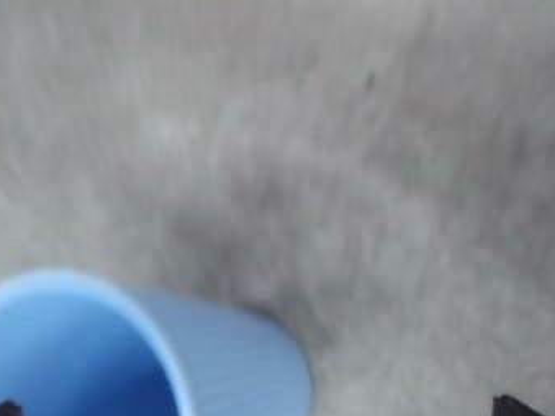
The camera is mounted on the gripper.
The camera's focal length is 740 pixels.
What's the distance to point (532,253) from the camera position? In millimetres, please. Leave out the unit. 241
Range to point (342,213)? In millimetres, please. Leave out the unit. 269
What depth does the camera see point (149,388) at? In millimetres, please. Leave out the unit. 272
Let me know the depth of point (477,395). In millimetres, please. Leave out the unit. 243
